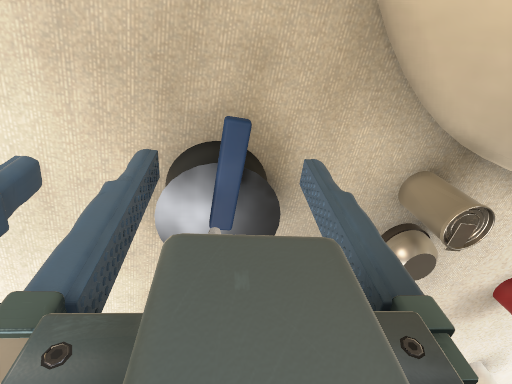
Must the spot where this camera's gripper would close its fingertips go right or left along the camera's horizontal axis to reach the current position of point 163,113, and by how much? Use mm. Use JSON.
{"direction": "left", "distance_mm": 47}

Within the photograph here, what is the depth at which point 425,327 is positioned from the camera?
6.4 centimetres

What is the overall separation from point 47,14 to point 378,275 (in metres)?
0.206

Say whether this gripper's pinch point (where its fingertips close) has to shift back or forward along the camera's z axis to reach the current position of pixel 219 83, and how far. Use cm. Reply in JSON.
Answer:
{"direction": "forward", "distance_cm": 2.0}

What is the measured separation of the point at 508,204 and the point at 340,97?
8.17 inches

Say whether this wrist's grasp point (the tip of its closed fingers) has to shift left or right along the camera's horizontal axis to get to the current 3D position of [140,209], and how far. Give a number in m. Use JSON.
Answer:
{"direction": "left", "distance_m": 0.036}

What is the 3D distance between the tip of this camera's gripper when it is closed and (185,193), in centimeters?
3.2

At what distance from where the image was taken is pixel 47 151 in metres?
0.193

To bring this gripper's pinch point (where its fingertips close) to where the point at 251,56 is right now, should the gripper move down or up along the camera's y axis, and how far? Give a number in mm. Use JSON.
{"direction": "up", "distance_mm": 71}

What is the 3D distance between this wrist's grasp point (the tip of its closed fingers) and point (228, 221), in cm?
3.2

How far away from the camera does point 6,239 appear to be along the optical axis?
220 millimetres

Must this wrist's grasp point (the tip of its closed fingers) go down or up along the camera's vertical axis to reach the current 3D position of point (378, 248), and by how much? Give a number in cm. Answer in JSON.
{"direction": "down", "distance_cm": 3.4}

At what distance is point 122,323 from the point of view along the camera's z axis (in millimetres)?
58

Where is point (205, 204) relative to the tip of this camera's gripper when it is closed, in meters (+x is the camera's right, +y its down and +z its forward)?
(-0.017, 0.021, 0.006)

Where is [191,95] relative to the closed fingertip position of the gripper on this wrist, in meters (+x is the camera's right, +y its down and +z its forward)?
(-0.028, -0.048, 0.021)

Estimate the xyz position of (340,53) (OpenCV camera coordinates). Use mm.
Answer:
(55, -89, 189)

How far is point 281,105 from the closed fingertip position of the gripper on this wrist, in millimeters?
64

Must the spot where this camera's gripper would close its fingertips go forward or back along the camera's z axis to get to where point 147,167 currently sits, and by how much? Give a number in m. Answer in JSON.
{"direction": "back", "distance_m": 0.029}

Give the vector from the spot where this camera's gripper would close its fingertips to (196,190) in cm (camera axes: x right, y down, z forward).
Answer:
(-2.1, 1.3, 0.4)

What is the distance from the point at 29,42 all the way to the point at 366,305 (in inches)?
8.35
